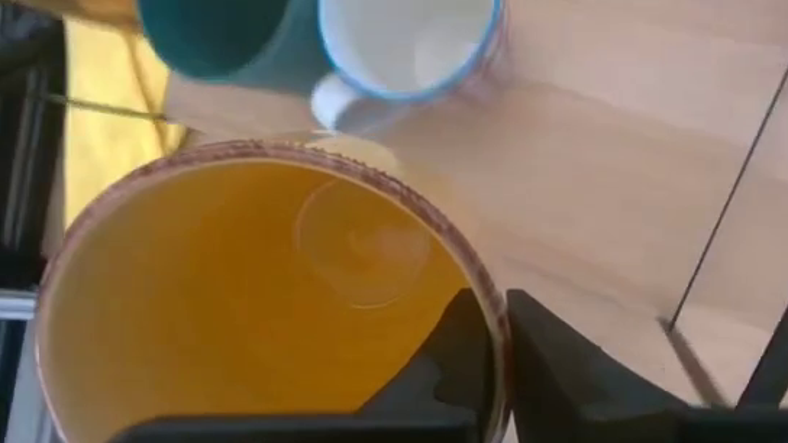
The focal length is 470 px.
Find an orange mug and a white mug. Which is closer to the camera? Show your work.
Orange mug: at (267, 323), depth ≈ 14.4 cm
White mug: at (410, 31), depth ≈ 21.2 cm
Compare the depths: 14.4 < 21.2
Answer: orange mug
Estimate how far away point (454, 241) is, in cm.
8.3
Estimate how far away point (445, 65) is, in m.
0.209
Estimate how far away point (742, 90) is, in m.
0.265
